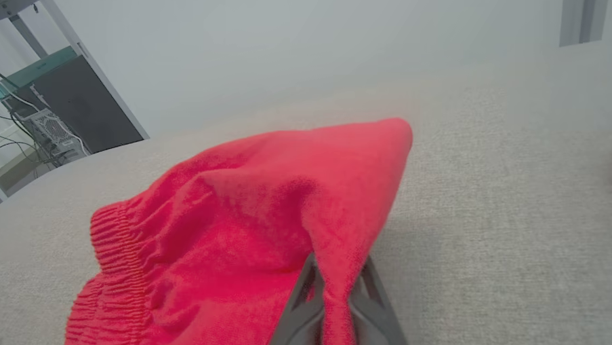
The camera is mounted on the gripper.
Which is at less depth: the surface at 273,224 or the surface at 201,105?
The surface at 273,224.
depth of the surface at 138,19
In cm, please.
Around 79.7 centimetres.
From the camera, how far is the surface at 556,267 (cm)?
Around 13.1 centimetres.
Report the depth value at the surface at 467,198. In cm, please.
Around 18.0 centimetres.
